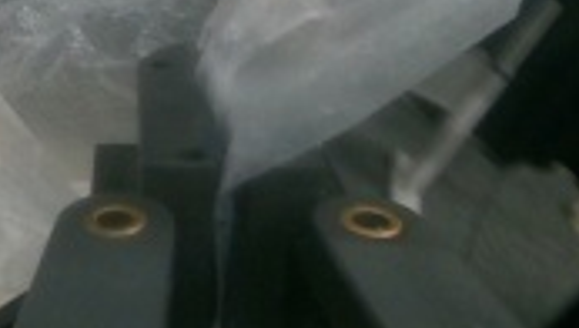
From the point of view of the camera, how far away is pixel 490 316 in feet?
0.214

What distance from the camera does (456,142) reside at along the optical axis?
5.324ft

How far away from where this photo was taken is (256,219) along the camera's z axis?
81mm

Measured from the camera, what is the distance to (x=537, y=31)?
4.818 ft

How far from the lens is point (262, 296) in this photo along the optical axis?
0.275 ft

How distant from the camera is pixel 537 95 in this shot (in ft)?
5.229

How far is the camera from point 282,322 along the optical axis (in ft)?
0.279

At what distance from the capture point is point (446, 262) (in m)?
0.072
